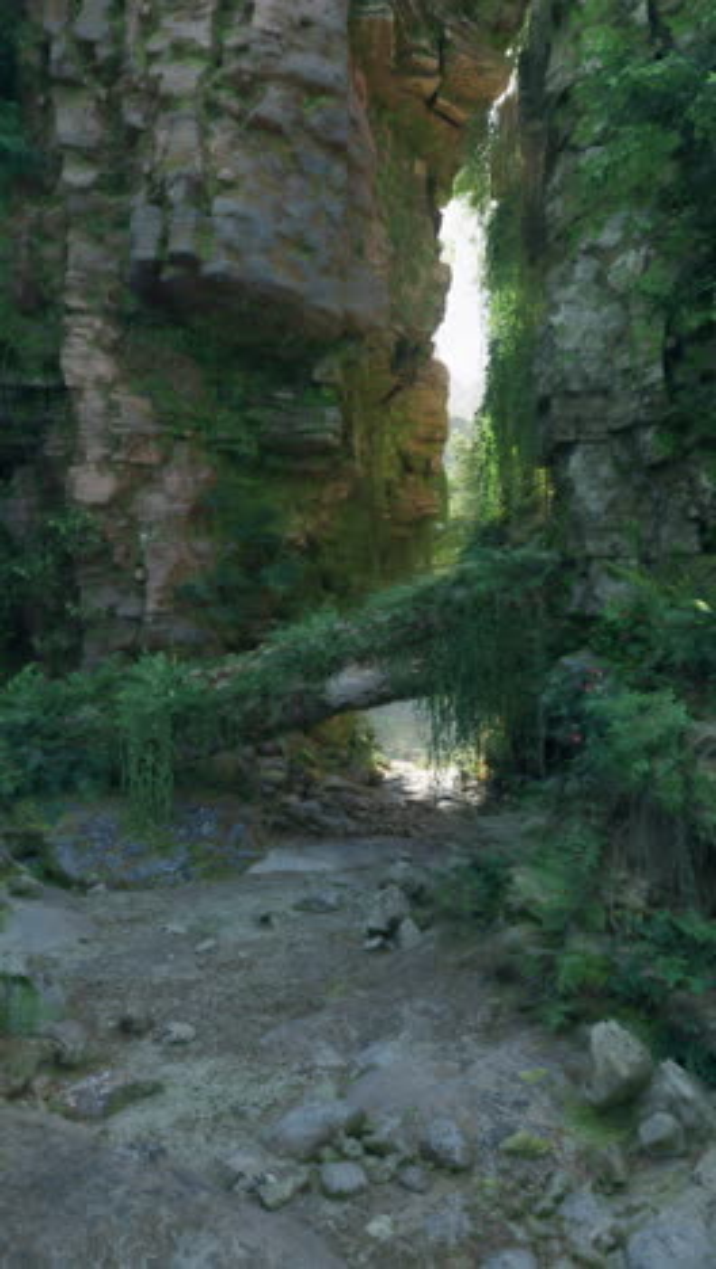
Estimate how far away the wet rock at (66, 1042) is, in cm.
441.0
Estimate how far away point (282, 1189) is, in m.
3.25
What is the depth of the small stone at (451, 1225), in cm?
315.0
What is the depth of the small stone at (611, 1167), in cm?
337.3
